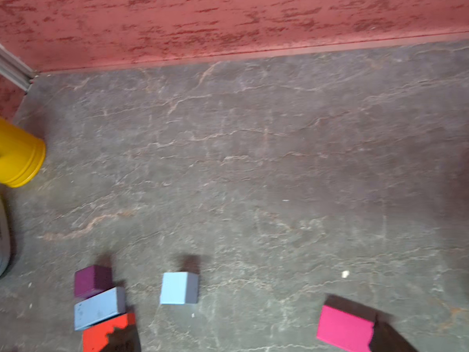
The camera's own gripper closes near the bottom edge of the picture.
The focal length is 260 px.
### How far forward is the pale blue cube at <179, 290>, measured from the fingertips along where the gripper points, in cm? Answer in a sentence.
Looking down the gripper's axis, the fingertips are behind the pale blue cube at <179, 290> by 14.4cm.

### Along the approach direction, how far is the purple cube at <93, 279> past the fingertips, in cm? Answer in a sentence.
The forward distance from the fingertips along the approach axis to the purple cube at <93, 279> is 17.5cm.

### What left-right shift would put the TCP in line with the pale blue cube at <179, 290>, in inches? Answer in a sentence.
To be in line with the pale blue cube at <179, 290>, the fingertips should slide 3.1in to the left.

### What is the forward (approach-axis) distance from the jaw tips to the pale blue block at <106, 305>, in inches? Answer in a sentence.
In the gripper's forward direction, the gap from the tips to the pale blue block at <106, 305> measures 6.3in.

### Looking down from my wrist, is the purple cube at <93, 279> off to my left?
Yep

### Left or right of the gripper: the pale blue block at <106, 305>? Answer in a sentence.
The lateral correction needed for the pale blue block at <106, 305> is to the left.

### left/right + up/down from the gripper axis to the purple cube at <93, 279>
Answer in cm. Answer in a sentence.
In gripper coordinates, pointing the fingers straight at the purple cube at <93, 279> calls for a shift of 19.2cm to the left and 14.0cm down.

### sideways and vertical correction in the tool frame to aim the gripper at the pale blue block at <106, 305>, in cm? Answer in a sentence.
To line the gripper up with the pale blue block at <106, 305> in its own frame, it should move 17.5cm to the left and 16.5cm down.

